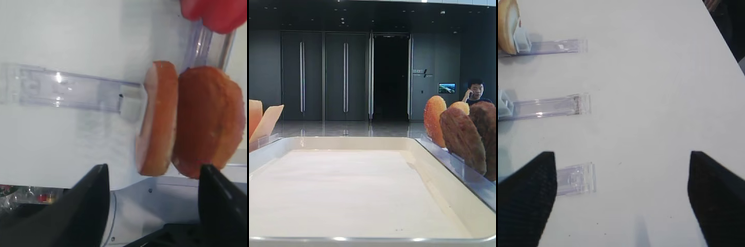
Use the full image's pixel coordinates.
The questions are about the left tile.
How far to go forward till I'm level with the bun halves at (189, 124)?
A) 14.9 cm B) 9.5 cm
B) 9.5 cm
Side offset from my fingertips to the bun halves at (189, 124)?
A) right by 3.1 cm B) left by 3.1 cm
A) right by 3.1 cm
